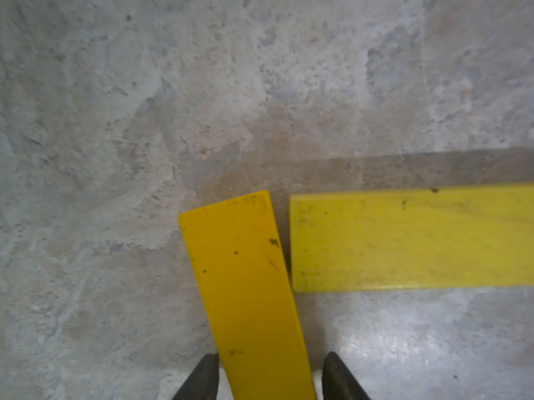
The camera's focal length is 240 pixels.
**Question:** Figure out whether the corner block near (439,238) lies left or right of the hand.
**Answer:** right

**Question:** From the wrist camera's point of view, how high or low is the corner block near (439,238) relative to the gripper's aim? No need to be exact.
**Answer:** 52 millimeters up

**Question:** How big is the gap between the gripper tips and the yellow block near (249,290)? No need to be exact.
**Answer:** 35 millimeters

